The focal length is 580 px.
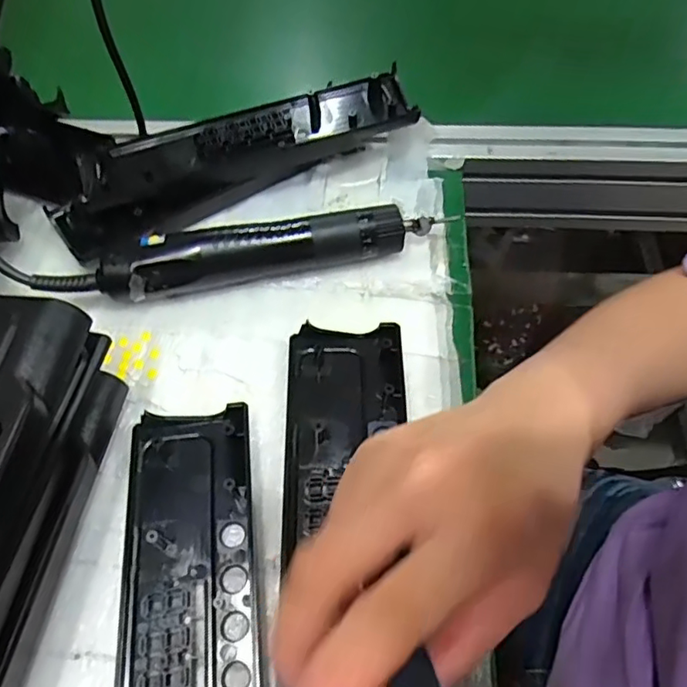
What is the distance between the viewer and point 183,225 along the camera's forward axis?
0.428 m

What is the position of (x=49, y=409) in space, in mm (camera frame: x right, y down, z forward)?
(-129, 29, 253)

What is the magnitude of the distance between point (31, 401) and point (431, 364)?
0.739ft

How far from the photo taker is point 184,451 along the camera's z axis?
331 millimetres

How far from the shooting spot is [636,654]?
0.347 meters

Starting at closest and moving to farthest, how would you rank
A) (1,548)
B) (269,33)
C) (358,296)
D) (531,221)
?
1. (1,548)
2. (358,296)
3. (531,221)
4. (269,33)

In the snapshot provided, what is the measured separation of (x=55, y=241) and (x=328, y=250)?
19.7cm

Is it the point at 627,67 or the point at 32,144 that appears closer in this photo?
the point at 32,144

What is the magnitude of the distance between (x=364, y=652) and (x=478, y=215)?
1.409ft

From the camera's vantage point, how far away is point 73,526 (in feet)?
1.025

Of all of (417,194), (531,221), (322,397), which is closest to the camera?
(322,397)

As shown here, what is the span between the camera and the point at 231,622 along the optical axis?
0.285m

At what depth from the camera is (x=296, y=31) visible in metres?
1.036

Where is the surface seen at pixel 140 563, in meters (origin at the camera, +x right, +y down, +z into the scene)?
(-0.104, 0.113, 0.297)

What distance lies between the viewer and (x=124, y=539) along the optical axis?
306 mm

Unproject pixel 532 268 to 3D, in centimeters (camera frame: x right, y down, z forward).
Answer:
(36.3, -14.5, 111.2)

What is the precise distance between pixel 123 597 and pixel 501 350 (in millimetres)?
877

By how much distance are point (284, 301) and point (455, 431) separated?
20.4 centimetres

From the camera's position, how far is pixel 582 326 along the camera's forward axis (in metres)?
0.314

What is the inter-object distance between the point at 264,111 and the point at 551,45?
585mm

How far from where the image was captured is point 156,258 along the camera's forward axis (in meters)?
0.360

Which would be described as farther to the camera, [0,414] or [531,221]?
[531,221]

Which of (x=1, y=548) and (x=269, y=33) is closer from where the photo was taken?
(x=1, y=548)
